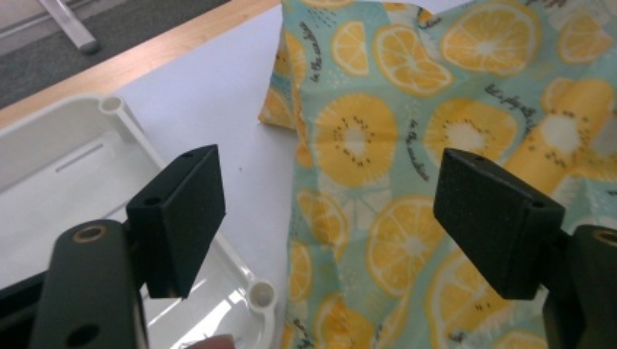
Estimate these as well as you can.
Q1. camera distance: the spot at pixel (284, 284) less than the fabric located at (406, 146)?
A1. No.

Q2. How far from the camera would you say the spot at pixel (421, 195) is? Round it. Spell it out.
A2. Seventeen centimetres.

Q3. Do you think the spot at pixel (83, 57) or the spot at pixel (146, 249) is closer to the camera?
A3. The spot at pixel (146, 249).

